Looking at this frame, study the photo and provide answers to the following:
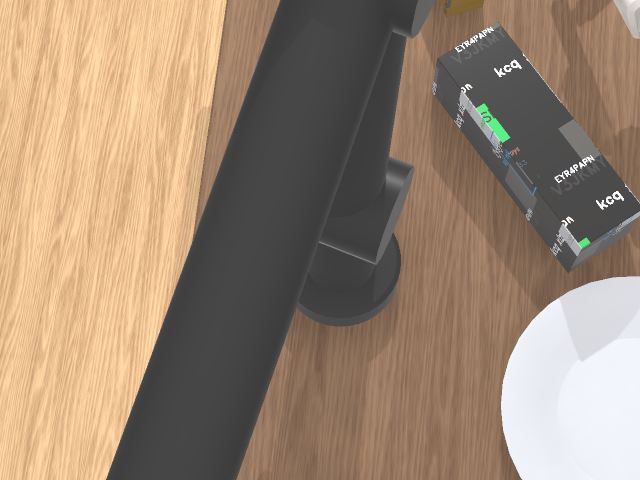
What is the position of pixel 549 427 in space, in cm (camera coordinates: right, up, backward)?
(19.2, -15.7, -114.1)

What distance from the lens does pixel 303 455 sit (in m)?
1.142

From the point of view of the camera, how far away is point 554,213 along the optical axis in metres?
1.137

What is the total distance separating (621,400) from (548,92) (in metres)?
0.270

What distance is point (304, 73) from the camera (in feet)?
2.206

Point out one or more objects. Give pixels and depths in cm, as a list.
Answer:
- box [534,147]: 115.5 cm

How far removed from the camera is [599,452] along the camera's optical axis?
1.137 m

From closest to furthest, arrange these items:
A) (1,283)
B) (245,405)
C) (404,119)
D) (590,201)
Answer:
1. (245,405)
2. (590,201)
3. (404,119)
4. (1,283)

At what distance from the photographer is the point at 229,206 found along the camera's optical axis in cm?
66.6

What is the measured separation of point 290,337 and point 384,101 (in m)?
0.387

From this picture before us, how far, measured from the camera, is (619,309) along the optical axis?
116.7 centimetres

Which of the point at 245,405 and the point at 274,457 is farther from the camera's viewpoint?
the point at 274,457

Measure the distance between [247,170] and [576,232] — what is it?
0.527m

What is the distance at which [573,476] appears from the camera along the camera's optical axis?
1127mm

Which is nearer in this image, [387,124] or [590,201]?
[387,124]

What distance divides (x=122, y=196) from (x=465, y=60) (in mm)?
843

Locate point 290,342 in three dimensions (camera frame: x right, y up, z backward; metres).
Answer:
(-0.025, -0.088, -1.174)

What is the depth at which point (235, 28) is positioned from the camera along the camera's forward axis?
50.02 inches
